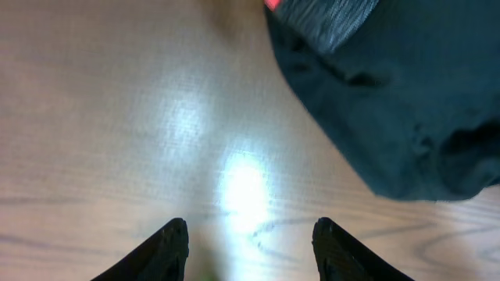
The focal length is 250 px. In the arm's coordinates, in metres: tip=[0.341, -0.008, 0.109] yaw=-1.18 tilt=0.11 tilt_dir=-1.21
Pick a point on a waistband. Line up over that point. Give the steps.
Waistband: pixel (328, 19)
Where the gripper would land: (234, 115)
Gap right in the picture ≈ 0.040 m
Gap up in the picture ≈ 0.071 m
Picture right, in the arm's axes = (cos(yaw), sin(yaw)) = (cos(-1.18), sin(-1.18)) = (0.381, -0.925)
Picture up, in the arm's axes = (-sin(yaw), cos(yaw)) = (0.925, 0.381)
Move = gap right · picture right + gap up · picture up = 0.040 · (0.381, -0.925) + 0.071 · (0.925, 0.381) = (0.081, -0.010) m
New position = tip + move = (0.341, -0.008) + (0.081, -0.010) = (0.422, -0.018) m
Distance to move = √(0.081² + (-0.010)²) = 0.082 m
Already lined up (within 0.02 m)? 0.082 ≥ 0.02, so no
